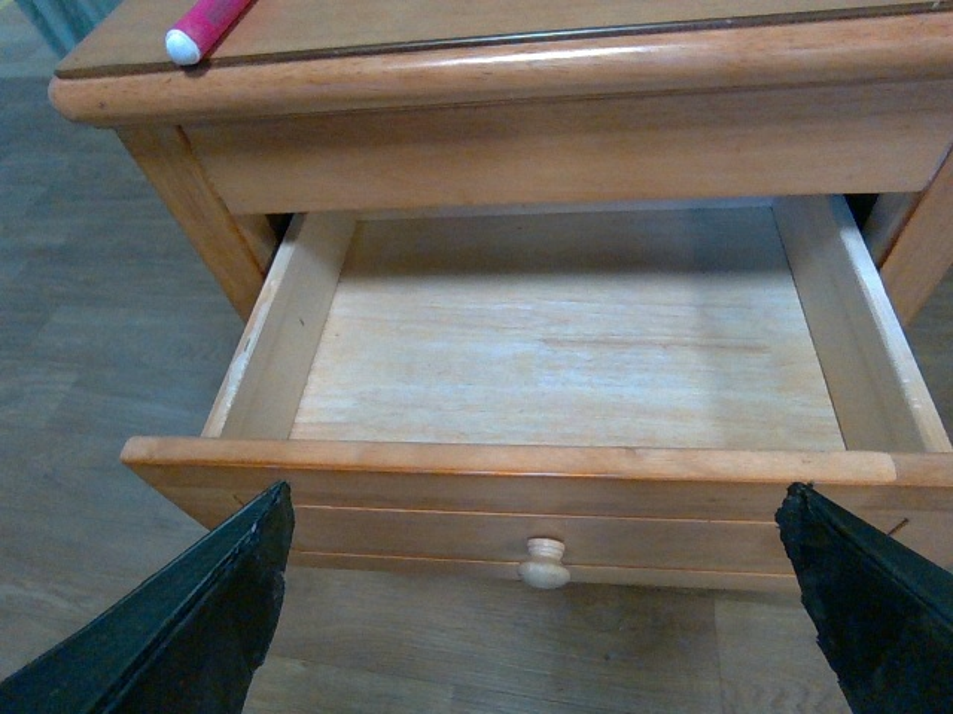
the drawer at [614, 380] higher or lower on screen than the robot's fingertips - Higher
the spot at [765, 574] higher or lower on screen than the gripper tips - Lower
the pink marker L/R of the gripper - Left
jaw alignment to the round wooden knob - 2 cm to the right, 15 cm down
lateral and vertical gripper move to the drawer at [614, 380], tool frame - 8 cm to the right, 13 cm down
